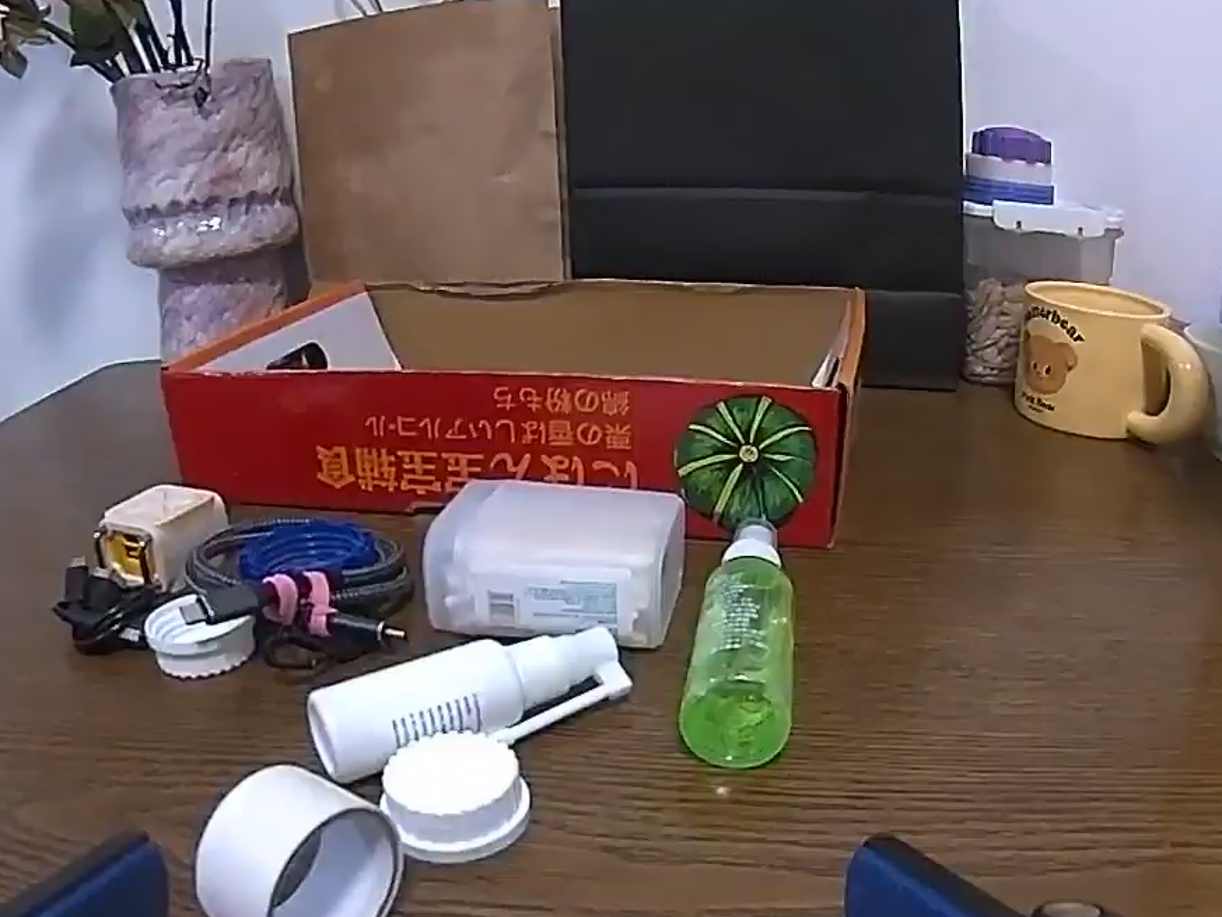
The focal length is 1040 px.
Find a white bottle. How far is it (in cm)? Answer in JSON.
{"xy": [480, 683], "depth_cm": 30.8}
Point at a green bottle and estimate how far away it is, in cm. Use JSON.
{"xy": [745, 633], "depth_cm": 30.6}
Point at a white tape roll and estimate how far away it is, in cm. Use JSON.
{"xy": [263, 879], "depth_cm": 21.4}
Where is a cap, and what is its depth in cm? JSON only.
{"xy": [457, 797], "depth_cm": 27.2}
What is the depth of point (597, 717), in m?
0.328
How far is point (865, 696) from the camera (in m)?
0.327
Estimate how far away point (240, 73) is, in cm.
66.1
